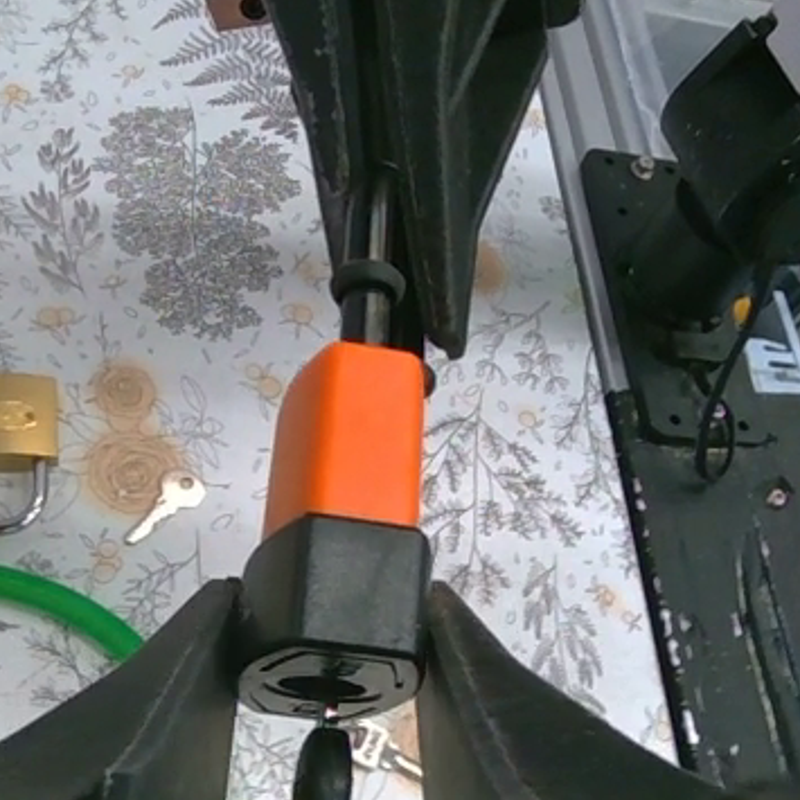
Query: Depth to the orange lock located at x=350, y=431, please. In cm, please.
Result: Approx. 12.4 centimeters.
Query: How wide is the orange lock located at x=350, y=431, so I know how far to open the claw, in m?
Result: Approx. 0.020 meters.
